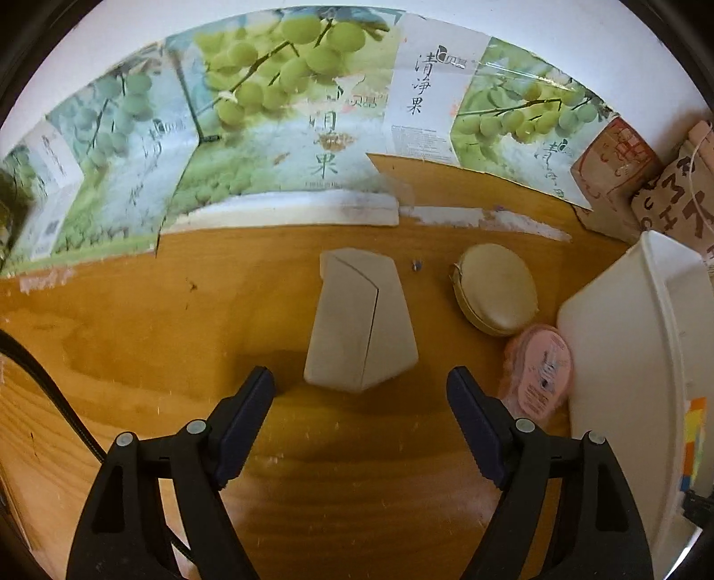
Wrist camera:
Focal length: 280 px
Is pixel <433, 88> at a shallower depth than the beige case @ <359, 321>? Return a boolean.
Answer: false
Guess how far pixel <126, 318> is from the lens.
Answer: approx. 12.0 centimetres
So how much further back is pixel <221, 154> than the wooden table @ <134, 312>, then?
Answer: approx. 4.8 centimetres
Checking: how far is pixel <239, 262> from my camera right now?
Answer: approx. 14.0 centimetres
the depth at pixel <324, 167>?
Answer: approx. 17.0 centimetres
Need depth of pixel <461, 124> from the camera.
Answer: approx. 18.5 centimetres
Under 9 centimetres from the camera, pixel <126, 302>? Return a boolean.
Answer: false
